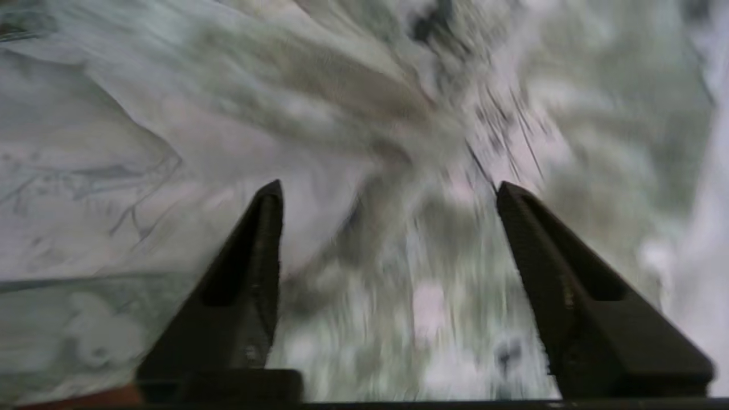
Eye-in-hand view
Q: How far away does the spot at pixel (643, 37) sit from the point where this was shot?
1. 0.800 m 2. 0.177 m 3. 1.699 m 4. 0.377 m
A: 2. 0.177 m
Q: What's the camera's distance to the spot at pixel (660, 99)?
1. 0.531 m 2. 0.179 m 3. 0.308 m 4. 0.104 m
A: 2. 0.179 m
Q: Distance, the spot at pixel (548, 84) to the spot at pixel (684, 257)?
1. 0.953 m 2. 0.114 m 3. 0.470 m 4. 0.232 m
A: 2. 0.114 m
